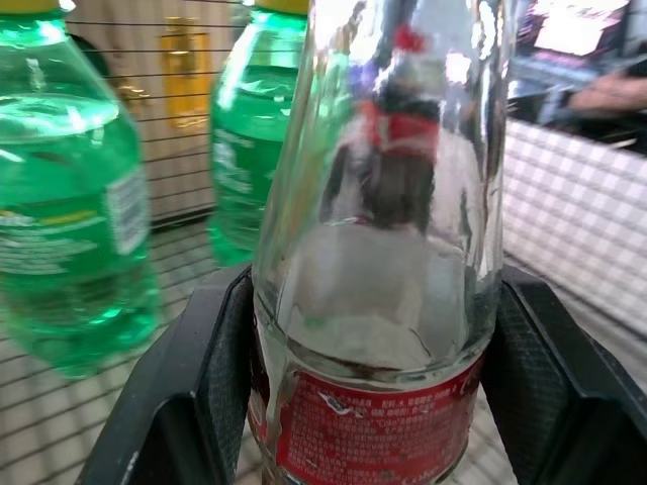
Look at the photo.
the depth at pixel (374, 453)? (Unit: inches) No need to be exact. 3
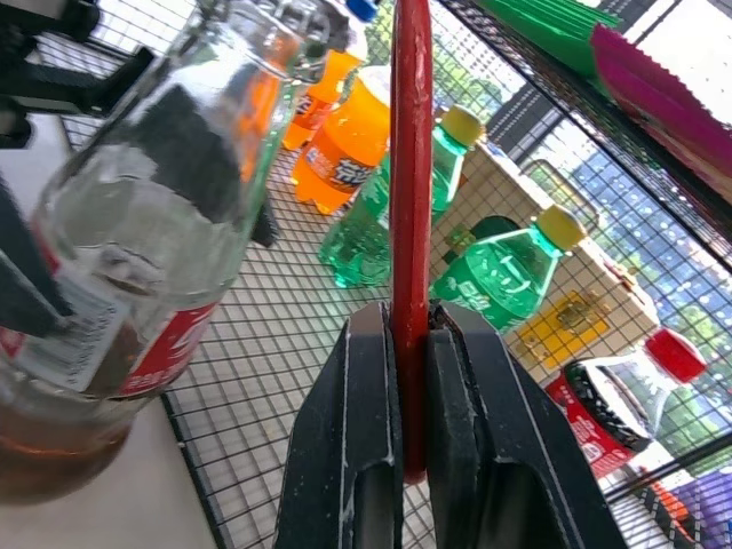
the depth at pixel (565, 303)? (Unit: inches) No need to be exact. 17
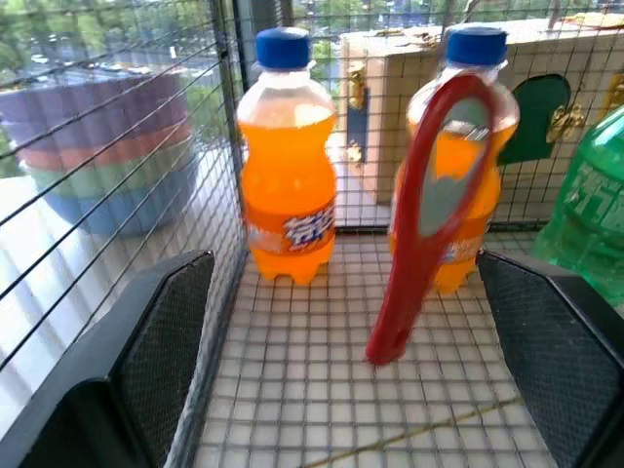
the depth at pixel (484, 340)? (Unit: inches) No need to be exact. 9
